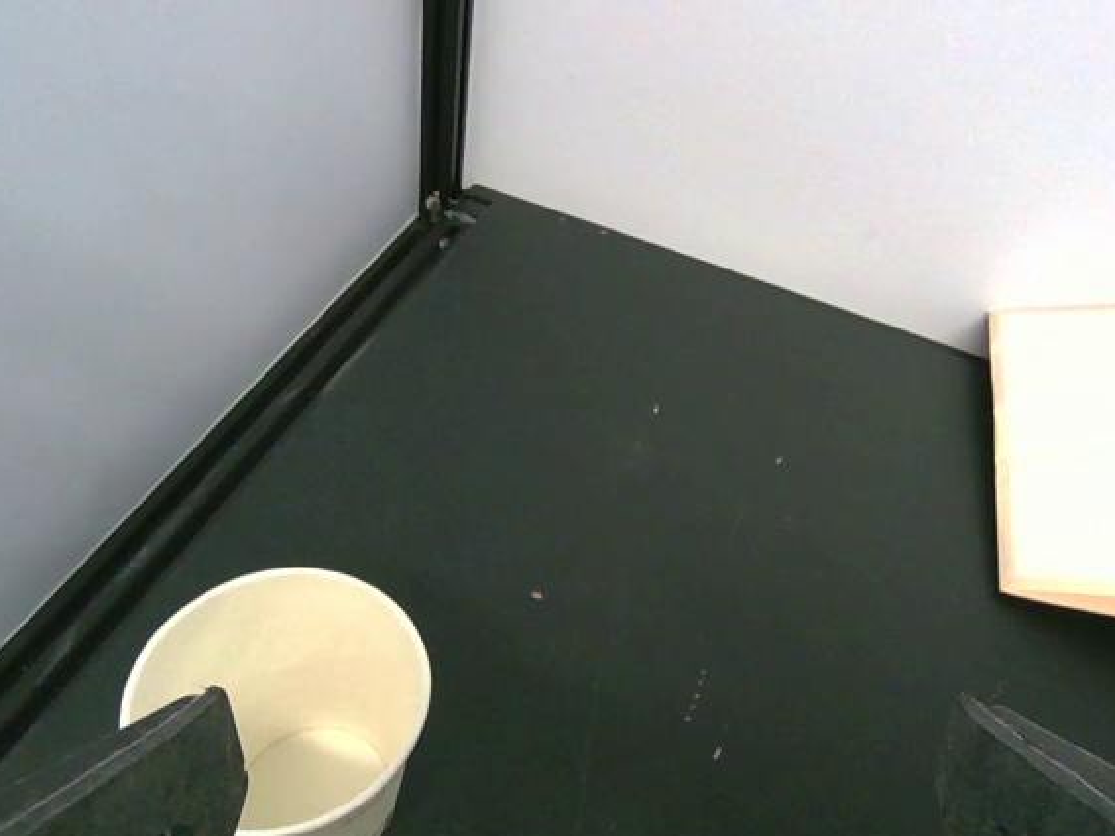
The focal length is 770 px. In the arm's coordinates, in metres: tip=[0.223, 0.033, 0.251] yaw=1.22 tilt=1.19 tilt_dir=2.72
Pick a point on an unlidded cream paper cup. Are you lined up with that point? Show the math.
Unlidded cream paper cup: at (317, 657)
Going straight down, the gripper lands: below the image
Gap right in the image ≈ -0.070 m
Gap up in the image ≈ 0.101 m
Image right, in the arm's axes = (cos(yaw), sin(yaw)) = (cos(1.22), sin(1.22)) = (0.344, 0.939)
Image up, in the arm's axes = (-sin(yaw), cos(yaw)) = (-0.939, 0.344)
Move = gap right × image right + gap up × image up = -0.070 × (0.344, 0.939) + 0.101 × (-0.939, 0.344) = (-0.119, -0.031) m
New position = tip + move = (0.223, 0.033) + (-0.119, -0.031) = (0.104, 0.002) m
Length of the move = √((-0.119)² + (-0.031)²) = 0.123 m
Lined up (within 0.02 m)? 0.123 ≥ 0.02, so no
